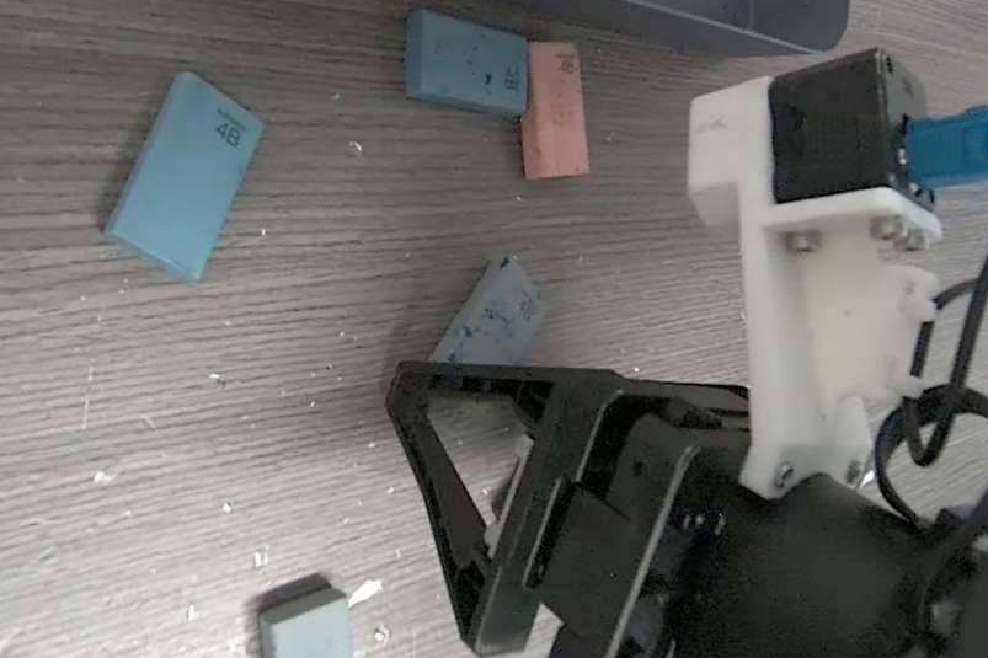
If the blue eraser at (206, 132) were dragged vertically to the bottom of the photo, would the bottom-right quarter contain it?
no
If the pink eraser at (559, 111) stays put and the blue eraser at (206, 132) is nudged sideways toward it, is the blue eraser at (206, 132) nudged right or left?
right
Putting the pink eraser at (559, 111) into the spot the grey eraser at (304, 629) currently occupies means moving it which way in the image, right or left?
left
